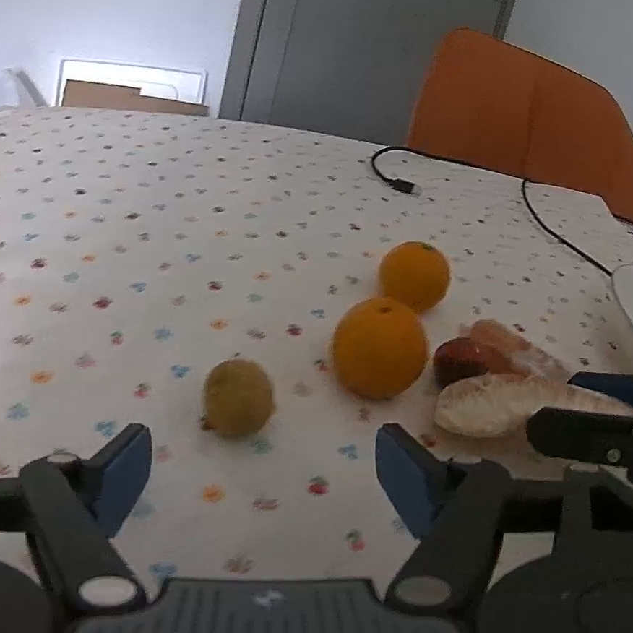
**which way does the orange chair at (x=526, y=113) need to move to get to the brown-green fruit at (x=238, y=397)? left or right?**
left

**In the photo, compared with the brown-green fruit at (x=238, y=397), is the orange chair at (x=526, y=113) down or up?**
up

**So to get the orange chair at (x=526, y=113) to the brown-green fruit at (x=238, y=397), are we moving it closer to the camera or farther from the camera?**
closer

